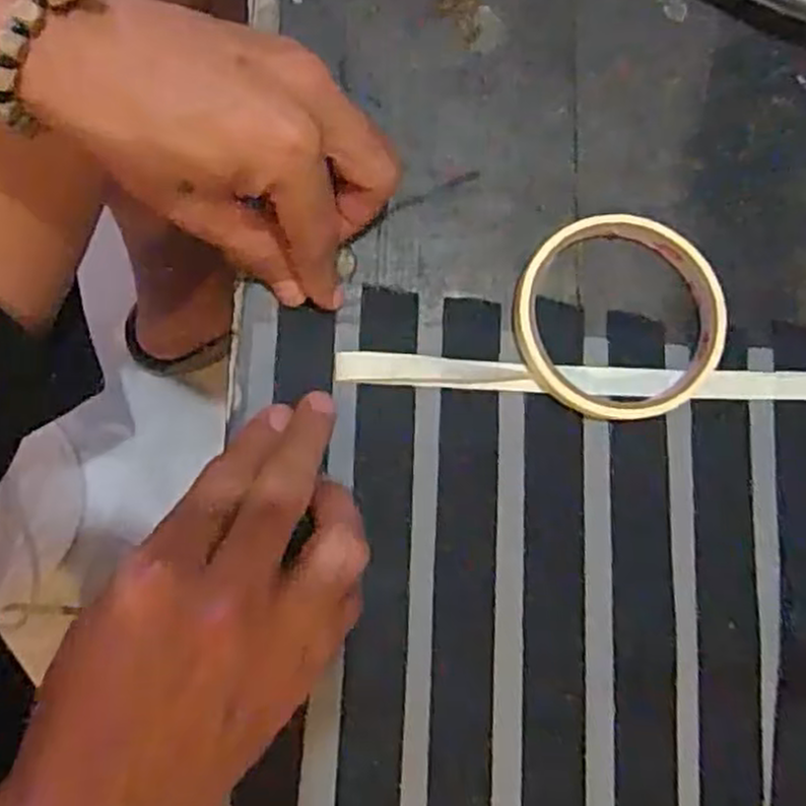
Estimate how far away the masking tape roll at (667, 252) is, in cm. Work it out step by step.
Endpoints: (511, 318), (728, 318)
Actual size ≈ 9.4 cm
Size in pixels = 728 - 511 = 217 px
Focal length ≈ 760 px
Distance = focal length · actual size / size in pixels = 760 · 9.4 / 217 = 32.9 cm
